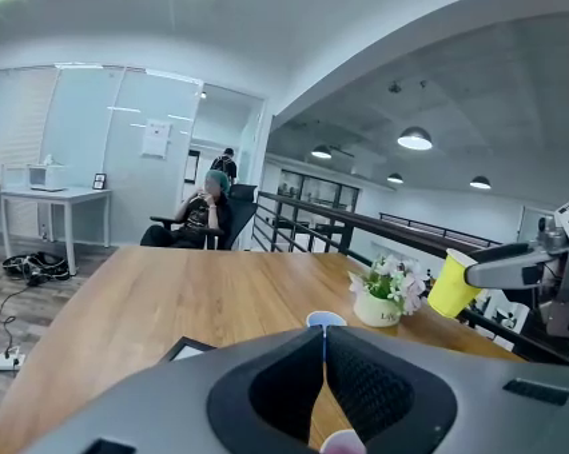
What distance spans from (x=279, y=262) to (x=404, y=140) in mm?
2906

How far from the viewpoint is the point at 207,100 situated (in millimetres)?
2970

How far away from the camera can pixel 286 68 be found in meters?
2.775

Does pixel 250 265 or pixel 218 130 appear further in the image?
pixel 218 130

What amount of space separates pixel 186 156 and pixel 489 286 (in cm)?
313.9

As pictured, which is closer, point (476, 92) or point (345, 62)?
point (345, 62)

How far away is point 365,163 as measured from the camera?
5819mm

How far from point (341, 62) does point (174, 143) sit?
2293 millimetres

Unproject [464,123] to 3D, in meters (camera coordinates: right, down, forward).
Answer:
(3.622, -2.236, 2.908)

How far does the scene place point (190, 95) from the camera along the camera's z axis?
248.3cm

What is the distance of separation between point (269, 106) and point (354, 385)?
11.124 ft

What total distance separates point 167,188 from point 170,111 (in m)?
1.052

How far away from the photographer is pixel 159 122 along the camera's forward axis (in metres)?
2.421

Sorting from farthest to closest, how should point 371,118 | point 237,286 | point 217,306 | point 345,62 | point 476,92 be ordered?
point 371,118 → point 476,92 → point 345,62 → point 237,286 → point 217,306

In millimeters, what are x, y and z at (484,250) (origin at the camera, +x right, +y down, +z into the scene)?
(289, 34, 207)

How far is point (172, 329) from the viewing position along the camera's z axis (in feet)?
1.198

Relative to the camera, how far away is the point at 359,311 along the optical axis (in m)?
0.476

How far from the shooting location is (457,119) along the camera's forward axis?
9.522 ft

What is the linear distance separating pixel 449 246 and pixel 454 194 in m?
5.980

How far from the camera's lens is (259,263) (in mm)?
774

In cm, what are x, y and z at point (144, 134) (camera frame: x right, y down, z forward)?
(-189.8, -122.1, 238.8)

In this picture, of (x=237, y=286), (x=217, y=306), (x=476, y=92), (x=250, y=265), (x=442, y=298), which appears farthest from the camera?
(x=476, y=92)

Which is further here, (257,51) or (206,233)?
(257,51)
